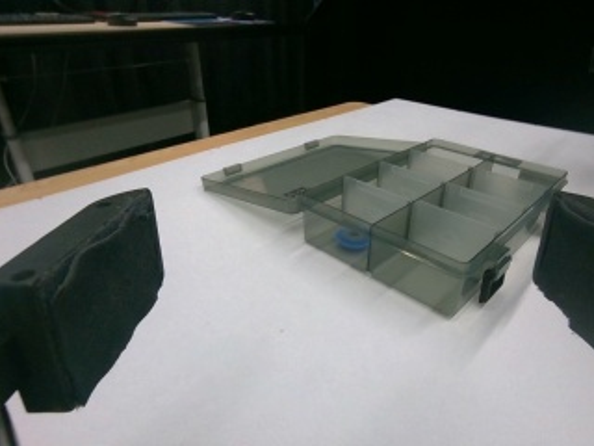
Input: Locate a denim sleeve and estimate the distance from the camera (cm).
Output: no denim sleeve visible
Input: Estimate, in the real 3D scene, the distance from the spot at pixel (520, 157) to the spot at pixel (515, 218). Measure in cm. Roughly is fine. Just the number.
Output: 25
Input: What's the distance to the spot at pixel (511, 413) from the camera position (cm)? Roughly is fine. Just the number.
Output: 18
